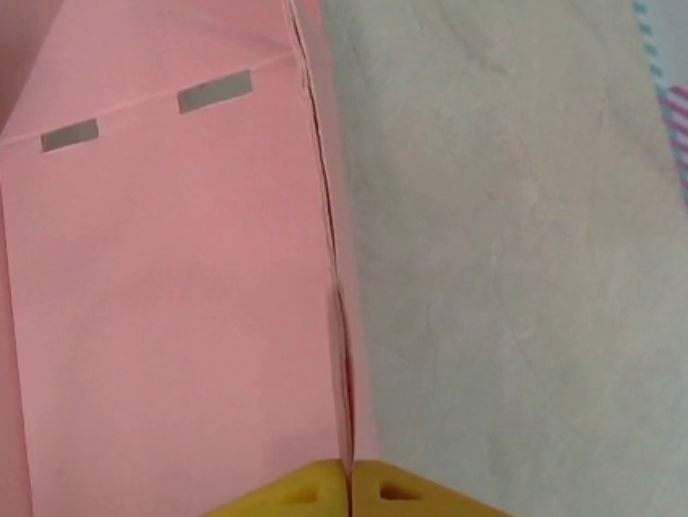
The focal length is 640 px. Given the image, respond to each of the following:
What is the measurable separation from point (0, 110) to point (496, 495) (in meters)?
0.223

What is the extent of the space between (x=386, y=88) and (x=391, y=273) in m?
0.072

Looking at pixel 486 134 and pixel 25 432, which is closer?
pixel 25 432

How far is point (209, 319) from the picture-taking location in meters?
0.154

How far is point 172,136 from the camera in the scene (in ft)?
0.512

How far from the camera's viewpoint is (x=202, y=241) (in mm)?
155

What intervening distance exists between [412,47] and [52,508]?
0.204 m

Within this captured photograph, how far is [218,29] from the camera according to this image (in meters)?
0.150

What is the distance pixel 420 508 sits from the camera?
2.95 inches

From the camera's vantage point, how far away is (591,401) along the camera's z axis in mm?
293

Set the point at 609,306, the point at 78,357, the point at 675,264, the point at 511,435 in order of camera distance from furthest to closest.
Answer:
the point at 675,264 → the point at 609,306 → the point at 511,435 → the point at 78,357

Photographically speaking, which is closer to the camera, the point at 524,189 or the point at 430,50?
the point at 430,50

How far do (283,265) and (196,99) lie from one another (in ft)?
0.151

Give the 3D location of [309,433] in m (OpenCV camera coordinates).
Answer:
(-0.008, 0.040, 0.145)

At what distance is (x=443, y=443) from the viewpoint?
9.55 inches

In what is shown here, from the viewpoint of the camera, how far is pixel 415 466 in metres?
0.235

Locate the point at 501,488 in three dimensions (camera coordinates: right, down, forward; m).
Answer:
(0.064, 0.093, 0.257)

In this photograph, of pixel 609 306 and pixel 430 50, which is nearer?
pixel 430 50

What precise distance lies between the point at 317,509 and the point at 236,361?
0.080 metres

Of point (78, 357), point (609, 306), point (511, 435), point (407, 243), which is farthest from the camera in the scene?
point (609, 306)

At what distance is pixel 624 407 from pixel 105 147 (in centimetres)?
26.3

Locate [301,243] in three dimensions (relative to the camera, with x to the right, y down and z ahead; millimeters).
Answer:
(-10, -4, 147)

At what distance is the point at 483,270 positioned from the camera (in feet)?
0.865
